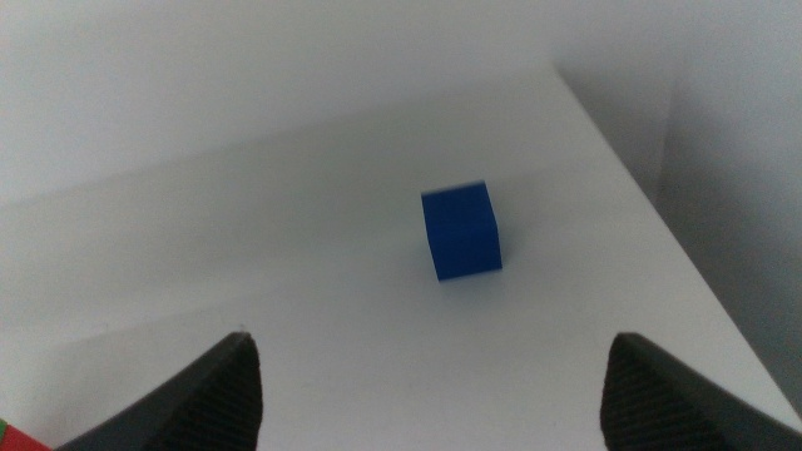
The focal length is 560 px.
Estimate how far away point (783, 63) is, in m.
0.459
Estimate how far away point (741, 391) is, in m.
0.322
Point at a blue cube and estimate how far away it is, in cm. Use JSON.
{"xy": [458, 208], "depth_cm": 40.3}
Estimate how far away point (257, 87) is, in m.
0.574
